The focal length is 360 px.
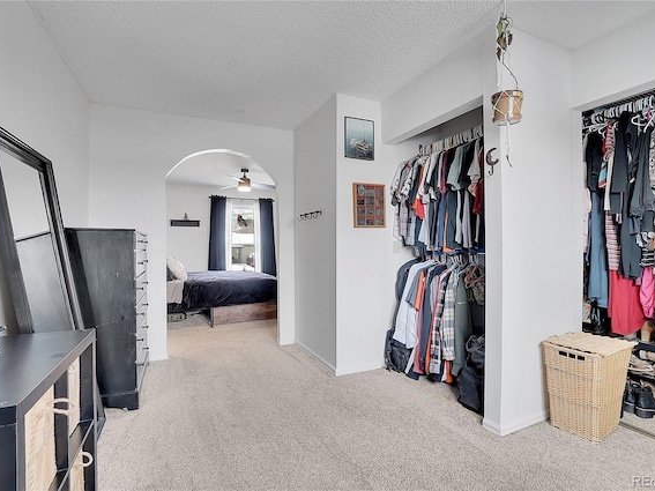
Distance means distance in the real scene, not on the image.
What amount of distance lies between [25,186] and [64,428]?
130 cm

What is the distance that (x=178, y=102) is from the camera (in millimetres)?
3252

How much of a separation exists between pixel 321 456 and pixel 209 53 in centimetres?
258

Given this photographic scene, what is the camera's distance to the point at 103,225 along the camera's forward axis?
335cm

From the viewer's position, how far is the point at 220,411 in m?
2.43

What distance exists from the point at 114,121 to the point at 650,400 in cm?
471

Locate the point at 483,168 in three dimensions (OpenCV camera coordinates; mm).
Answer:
(1017, -504, 2298)

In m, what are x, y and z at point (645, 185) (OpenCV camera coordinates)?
(1.97, -0.37, 2.16)

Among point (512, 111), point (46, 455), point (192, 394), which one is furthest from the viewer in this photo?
point (192, 394)

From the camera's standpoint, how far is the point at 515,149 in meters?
2.08

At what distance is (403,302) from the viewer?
302 cm

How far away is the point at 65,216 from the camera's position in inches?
101

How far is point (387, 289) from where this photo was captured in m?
3.29

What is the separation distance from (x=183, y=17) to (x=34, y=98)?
94cm

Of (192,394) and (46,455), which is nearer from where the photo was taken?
(46,455)

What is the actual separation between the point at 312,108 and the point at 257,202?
5.15 metres

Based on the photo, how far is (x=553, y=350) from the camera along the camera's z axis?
2.10 meters

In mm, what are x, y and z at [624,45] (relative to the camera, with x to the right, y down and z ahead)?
(1688, -1135, 1982)

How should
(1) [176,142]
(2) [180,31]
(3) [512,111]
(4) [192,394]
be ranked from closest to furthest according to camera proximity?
(3) [512,111] < (2) [180,31] < (4) [192,394] < (1) [176,142]

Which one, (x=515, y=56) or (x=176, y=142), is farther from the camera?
(x=176, y=142)

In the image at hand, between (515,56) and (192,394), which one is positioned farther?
(192,394)

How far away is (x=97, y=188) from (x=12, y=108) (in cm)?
166

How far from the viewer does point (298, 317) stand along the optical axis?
394cm
